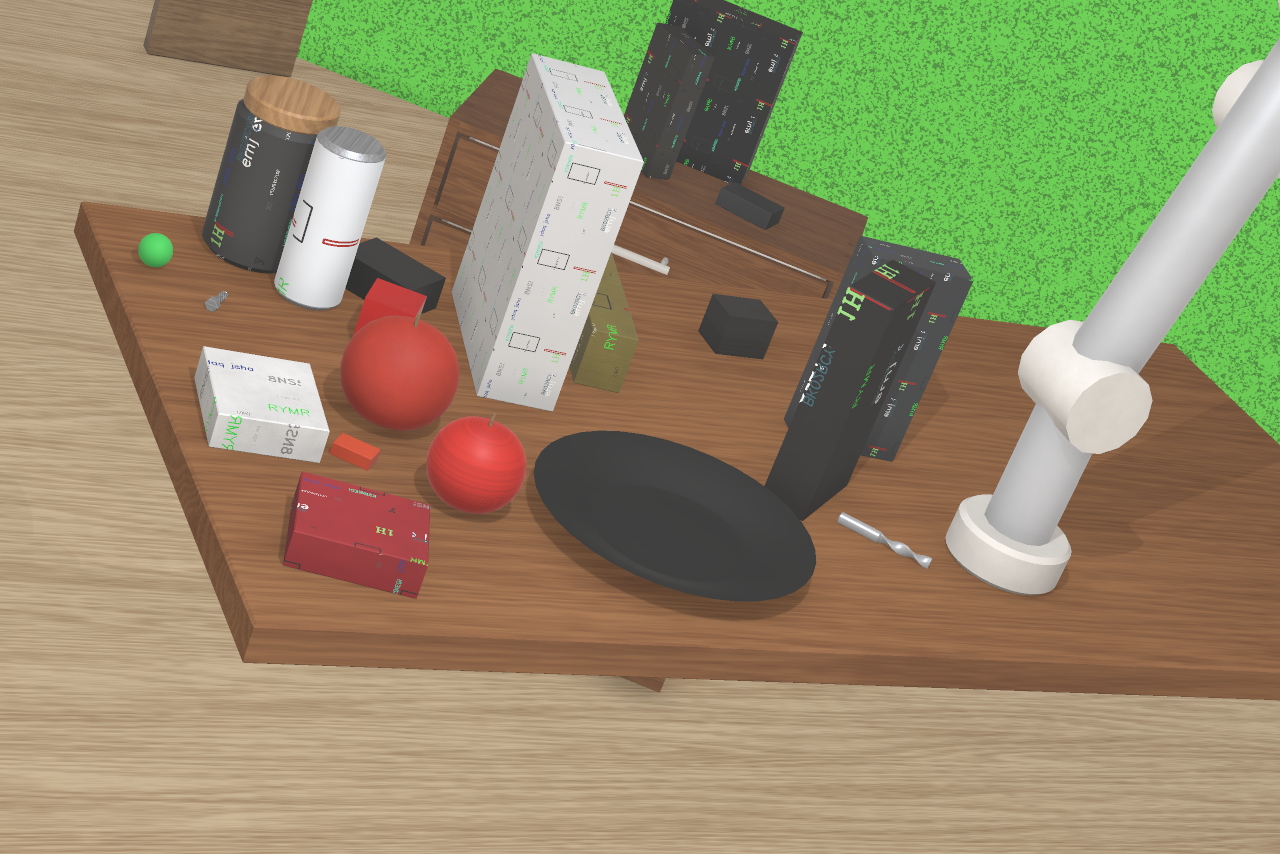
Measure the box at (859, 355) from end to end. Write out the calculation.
True size ≈ 20.0 cm
Edge pixels: (793, 510), (900, 264)
Size in the image = √((900 − 793)² + (510 − 264)²) = 268 px
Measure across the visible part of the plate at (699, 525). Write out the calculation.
True size ≈ 21.0 cm
Edge pixels: (536, 460), (813, 571)
Size in the image = √((813 − 536)² + (571 − 460)²) = 298 px
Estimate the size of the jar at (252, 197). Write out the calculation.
True size ≈ 14.9 cm
Edge pixels: (227, 261), (300, 81)
Size in the image = √((300 − 227)² + (261 − 81)²) = 194 px
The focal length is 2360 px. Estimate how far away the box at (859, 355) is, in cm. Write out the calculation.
Depth = focal length × true size ÷ size in the image = 2360 × 20.0 ÷ 268 = 176.1 cm
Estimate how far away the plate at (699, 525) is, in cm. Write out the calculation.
Depth = focal length × true size ÷ size in the image = 2360 × 21.0 ÷ 298 = 166.3 cm
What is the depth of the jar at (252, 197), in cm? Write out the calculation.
Depth = focal length × true size ÷ size in the image = 2360 × 14.9 ÷ 194 = 181.3 cm
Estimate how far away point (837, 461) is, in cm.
176.6
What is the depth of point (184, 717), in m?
2.789
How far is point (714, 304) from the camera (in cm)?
198.0
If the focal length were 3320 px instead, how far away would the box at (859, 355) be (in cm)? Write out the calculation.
Depth = focal length × true size ÷ size in the image = 3320 × 20.0 ÷ 268 = 247.8 cm
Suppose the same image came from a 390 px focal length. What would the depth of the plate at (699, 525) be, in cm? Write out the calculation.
Depth = focal length × true size ÷ size in the image = 390 × 21.0 ÷ 298 = 27.5 cm
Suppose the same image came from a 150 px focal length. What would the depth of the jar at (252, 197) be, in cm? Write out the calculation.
Depth = focal length × true size ÷ size in the image = 150 × 14.9 ÷ 194 = 11.5 cm
